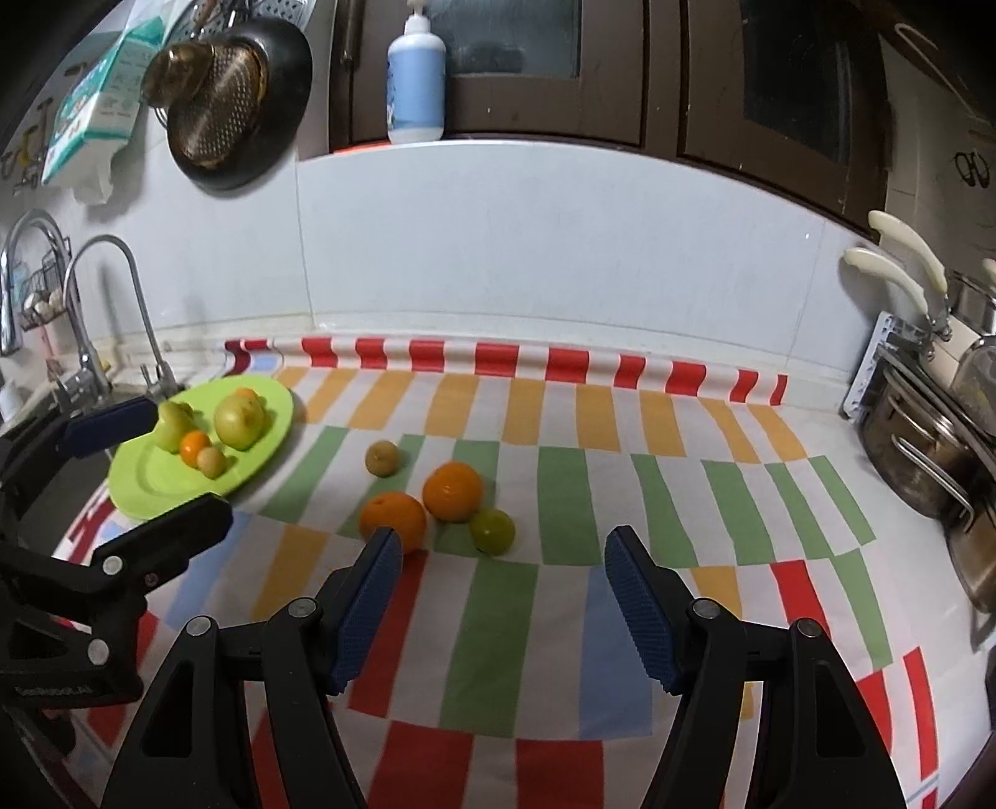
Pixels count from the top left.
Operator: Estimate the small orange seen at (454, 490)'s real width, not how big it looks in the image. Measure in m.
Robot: 0.037m, roughly.
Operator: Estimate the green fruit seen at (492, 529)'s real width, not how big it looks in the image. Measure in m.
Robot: 0.027m, roughly.
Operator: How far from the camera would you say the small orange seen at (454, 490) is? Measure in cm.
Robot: The camera is 23.5cm from the small orange seen at (454, 490).
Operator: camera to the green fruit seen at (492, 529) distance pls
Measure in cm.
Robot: 22.2cm.
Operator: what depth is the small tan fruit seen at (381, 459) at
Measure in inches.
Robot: That's 10.7in.
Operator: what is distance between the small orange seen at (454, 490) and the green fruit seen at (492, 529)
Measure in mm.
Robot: ~35mm
